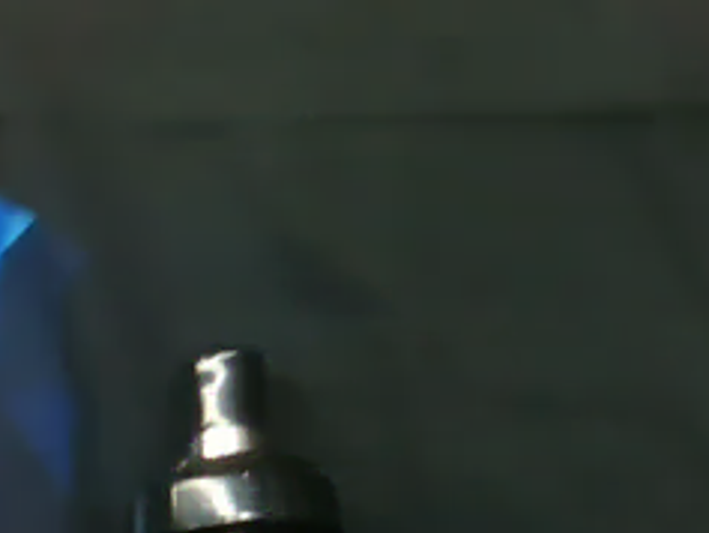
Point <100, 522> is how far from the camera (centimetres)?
44.0cm
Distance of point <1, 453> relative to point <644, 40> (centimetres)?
25.0cm
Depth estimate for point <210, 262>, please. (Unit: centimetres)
44.5cm
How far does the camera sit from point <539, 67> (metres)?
0.445m
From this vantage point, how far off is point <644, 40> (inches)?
17.5in
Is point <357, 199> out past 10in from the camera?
Yes
